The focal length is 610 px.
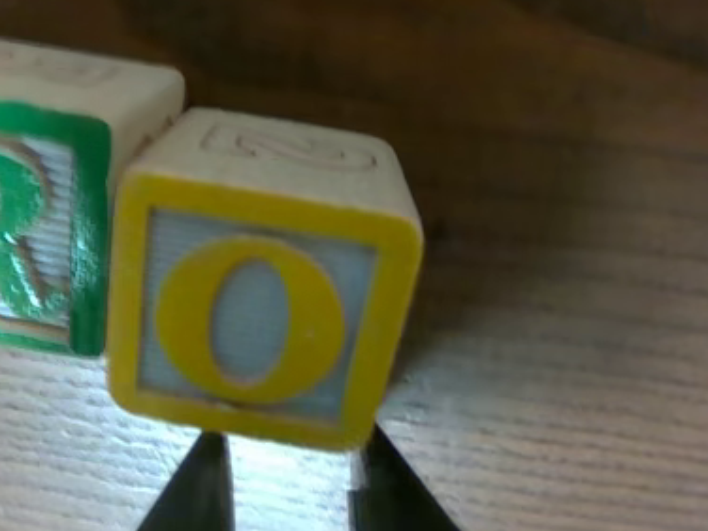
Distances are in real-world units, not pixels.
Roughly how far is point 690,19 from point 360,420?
0.209ft

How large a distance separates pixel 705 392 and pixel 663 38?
5.7 centimetres

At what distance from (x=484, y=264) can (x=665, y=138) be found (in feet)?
0.094

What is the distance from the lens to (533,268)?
0.310 ft

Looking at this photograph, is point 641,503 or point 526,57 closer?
point 526,57

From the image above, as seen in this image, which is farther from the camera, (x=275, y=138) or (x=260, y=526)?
(x=260, y=526)

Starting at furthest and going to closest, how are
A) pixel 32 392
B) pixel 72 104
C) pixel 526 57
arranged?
pixel 32 392
pixel 526 57
pixel 72 104

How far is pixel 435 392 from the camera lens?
10.4cm

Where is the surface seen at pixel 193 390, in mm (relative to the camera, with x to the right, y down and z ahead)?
(-17, 14, 65)

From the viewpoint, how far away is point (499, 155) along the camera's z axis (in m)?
0.087

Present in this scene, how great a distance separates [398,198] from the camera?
63 millimetres

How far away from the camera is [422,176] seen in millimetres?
88

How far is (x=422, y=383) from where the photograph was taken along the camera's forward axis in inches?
4.06

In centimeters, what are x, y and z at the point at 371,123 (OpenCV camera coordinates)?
(0.2, -1.9, 8.4)

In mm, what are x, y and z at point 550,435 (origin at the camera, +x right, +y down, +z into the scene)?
(32, 28, 108)

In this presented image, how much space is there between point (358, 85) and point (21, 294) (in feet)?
0.163

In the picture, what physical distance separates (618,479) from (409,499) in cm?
5.8

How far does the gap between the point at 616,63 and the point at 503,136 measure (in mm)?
16

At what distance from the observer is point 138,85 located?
6.6cm

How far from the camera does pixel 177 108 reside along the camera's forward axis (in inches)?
3.02

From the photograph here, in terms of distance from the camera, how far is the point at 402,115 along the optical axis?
84 millimetres

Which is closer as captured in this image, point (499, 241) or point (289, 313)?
point (289, 313)

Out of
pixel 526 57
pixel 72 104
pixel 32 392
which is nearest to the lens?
pixel 72 104
